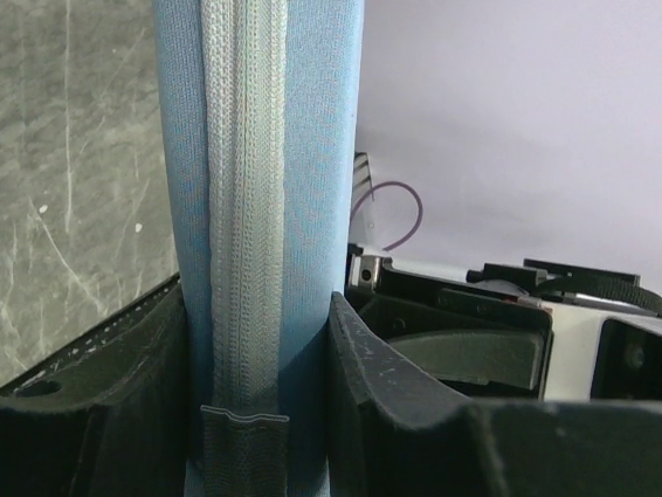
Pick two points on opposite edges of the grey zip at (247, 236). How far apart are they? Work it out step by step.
Real size ≈ 1.5 cm
Edge pixels: (211, 236), (283, 236)
Size in pixels = 283 - 211 = 72 px
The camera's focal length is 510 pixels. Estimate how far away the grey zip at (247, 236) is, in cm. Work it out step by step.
Depth = focal length · real size / size in pixels = 510 · 1.5 / 72 = 10.6 cm
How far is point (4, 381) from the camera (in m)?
0.459
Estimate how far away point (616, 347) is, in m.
0.197
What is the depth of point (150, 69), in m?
0.537
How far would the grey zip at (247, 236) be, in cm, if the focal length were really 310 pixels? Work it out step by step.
Depth = focal length · real size / size in pixels = 310 · 1.5 / 72 = 6.5 cm
